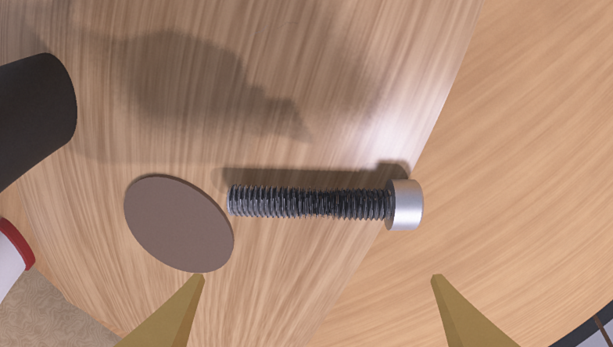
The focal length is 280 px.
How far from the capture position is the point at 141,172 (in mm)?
180

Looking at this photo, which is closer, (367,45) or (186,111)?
(367,45)

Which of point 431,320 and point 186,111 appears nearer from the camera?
point 186,111

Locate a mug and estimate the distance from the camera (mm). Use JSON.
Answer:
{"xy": [25, 117], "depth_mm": 108}

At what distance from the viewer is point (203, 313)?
0.26m

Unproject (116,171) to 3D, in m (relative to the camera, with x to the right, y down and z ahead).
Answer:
(-0.145, -0.002, 0.181)

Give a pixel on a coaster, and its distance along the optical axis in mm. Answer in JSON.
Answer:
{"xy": [178, 223], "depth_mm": 195}

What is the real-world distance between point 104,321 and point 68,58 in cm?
40.0

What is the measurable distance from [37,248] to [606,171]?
673 mm

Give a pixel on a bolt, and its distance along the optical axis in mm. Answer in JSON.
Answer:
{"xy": [349, 203], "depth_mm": 156}

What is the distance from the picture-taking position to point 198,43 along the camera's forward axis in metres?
0.14

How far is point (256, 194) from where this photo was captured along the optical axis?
16.1 centimetres

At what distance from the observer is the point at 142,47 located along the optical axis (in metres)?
0.14

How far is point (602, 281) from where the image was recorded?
0.791ft

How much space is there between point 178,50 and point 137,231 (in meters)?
0.15

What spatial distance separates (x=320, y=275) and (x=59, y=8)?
291 mm

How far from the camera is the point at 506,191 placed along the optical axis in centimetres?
17.1

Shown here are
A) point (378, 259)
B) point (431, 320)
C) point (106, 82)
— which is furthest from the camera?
point (431, 320)

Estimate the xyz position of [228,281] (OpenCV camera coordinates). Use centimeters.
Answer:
(-6.9, 9.6, 23.0)

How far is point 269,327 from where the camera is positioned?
267 millimetres
